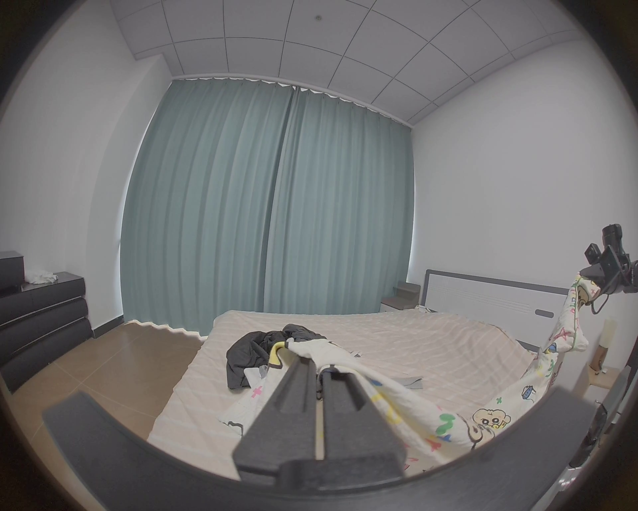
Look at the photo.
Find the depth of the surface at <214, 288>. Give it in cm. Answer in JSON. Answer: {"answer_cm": 144.2}
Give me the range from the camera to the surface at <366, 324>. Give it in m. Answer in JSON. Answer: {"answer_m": 1.263}
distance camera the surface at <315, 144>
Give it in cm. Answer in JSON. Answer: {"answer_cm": 163.4}
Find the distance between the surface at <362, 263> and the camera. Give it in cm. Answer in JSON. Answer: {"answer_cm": 178.9}
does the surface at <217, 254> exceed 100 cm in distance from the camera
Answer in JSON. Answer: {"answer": true}
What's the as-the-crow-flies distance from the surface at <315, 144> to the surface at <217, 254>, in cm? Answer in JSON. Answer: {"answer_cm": 148.0}
